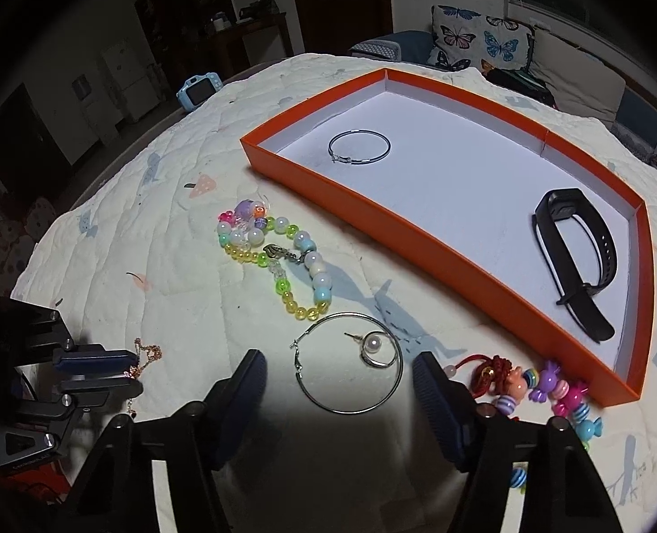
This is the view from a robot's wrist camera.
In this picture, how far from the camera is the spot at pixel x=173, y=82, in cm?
278.4 cm
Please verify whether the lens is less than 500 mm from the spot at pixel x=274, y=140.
yes
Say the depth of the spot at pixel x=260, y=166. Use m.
0.191 m
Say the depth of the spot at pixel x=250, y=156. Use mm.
192 mm
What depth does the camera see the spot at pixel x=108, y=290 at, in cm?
16.8 cm
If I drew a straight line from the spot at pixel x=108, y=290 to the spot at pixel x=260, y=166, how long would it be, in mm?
157 mm
